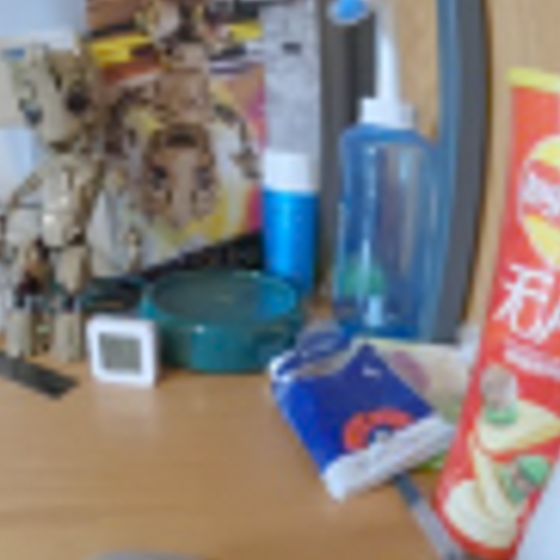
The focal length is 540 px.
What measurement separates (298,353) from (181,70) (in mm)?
249

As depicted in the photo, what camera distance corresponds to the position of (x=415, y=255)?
386 millimetres

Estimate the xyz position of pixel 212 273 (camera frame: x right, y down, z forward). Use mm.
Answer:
(-54, -5, 435)

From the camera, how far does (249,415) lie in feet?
1.04

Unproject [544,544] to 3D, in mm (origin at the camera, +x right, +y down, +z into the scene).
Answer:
(104, 84, 161)

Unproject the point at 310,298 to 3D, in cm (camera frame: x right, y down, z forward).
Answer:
(2.6, 1.4, 45.5)

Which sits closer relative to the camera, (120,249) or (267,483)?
(267,483)

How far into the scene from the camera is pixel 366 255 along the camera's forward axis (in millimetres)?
395

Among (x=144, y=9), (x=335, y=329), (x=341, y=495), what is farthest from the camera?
(x=144, y=9)

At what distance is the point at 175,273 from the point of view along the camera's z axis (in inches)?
16.76

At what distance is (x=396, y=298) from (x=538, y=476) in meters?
0.22

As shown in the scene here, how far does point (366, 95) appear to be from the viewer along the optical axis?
19.00 inches

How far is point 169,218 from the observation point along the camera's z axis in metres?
0.46

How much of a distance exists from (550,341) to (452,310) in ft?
0.64

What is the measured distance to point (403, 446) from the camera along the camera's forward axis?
0.26 meters

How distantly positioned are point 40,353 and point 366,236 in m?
0.25

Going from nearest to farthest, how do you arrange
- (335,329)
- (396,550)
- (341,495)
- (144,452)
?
(396,550) < (341,495) < (144,452) < (335,329)

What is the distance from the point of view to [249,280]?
432mm

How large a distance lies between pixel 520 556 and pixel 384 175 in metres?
0.25

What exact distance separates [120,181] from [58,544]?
0.919ft

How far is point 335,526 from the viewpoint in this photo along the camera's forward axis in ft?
0.78

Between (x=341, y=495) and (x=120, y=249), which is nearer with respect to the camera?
(x=341, y=495)

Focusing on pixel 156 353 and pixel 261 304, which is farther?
pixel 261 304
